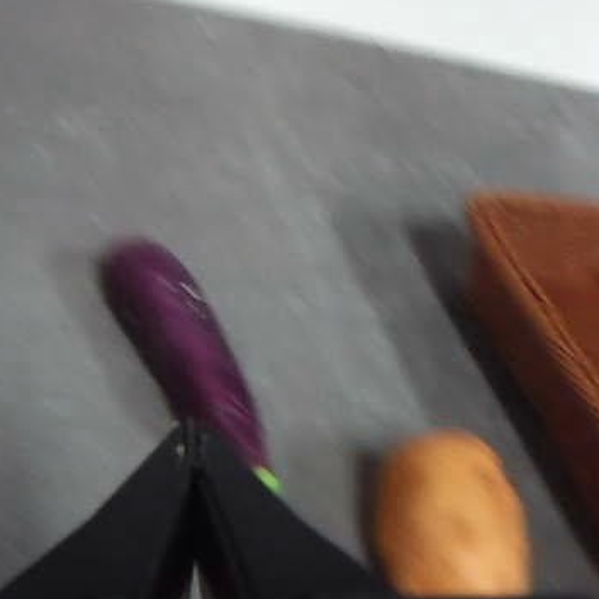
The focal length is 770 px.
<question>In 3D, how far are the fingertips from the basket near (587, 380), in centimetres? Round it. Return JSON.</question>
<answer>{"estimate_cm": 35}</answer>
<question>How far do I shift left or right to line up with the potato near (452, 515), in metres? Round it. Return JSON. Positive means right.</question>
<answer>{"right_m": 0.11}</answer>
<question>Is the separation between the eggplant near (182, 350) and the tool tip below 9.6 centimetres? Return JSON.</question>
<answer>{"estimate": false}</answer>
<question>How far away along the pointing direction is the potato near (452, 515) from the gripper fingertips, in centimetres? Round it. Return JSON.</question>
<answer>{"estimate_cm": 16}</answer>
